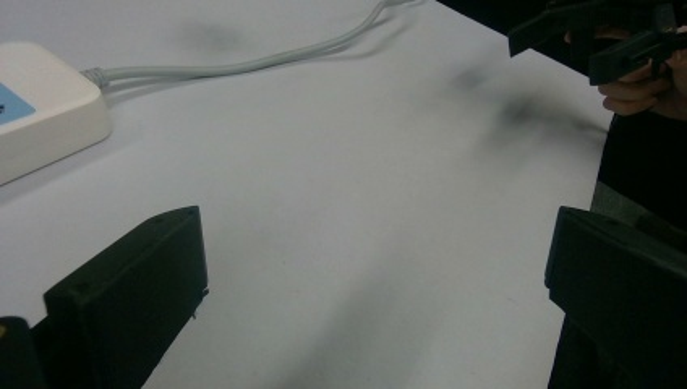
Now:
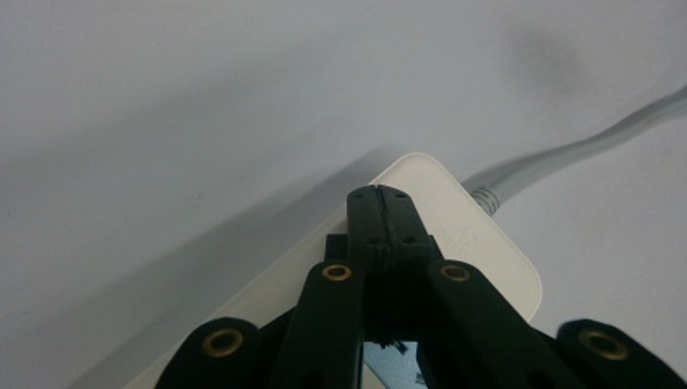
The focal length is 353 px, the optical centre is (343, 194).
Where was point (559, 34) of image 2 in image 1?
[228, 27]
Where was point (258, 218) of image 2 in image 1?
out of view
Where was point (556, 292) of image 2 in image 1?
[176, 137]
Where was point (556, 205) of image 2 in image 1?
[193, 98]
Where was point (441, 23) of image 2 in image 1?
[126, 21]
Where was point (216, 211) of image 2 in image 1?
out of view
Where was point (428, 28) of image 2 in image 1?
[113, 23]
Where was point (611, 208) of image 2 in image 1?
[244, 100]
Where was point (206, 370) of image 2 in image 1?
on the gripper
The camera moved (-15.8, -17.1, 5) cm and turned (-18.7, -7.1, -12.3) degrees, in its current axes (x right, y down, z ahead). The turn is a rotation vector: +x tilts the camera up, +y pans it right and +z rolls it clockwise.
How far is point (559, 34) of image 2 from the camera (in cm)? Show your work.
Same point in image 1: (228, 27)
Lens distortion: small
Corrected for the turn = (228, 27) rotated by (18.7, 7.1, 12.3) degrees = (312, -161)
Parallax in x = 312 − 559 = -247 px
Pixels from centre = 312 − 343 = -31 px
Depth = (focal length × move right − pixels from centre × move ahead) ÷ parallax = (353 × (-15.8) − (-31) × 5) ÷ (-247) = (-5577.4 − (-155)) ÷ (-247) = -5422.4 ÷ (-247) = 22.0 cm
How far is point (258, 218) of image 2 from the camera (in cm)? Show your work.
Same point in image 1: out of view, so can't triangulate
Depth by eye ≈ 13.5 cm
